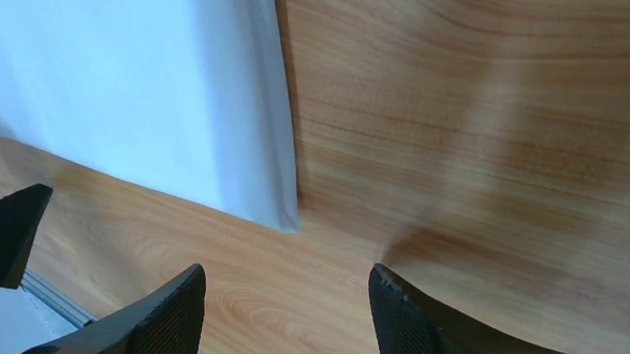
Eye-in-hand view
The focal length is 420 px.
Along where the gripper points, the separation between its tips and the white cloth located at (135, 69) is 5.8 centimetres.
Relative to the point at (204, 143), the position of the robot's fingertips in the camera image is lower.
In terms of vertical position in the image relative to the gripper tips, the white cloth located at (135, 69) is further up.
